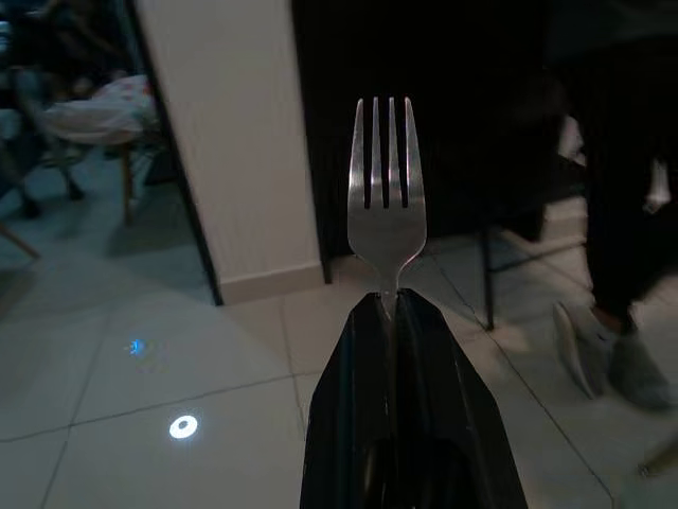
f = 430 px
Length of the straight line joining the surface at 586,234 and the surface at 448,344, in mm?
Roughly 1013 mm.
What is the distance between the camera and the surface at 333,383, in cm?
Roughly 7.5 cm.
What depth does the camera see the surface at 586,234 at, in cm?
Roughly 94.7 cm.
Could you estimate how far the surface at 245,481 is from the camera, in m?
Roughly 0.859 m.
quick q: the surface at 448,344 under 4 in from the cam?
Yes.
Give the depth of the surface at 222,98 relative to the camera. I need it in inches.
Roughly 39.4 in.
